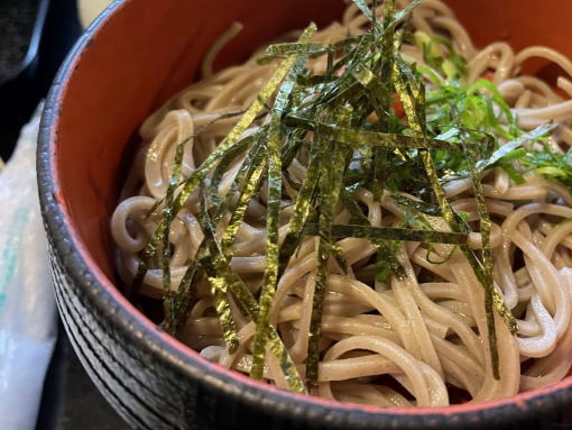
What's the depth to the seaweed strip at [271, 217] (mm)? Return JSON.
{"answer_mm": 208}
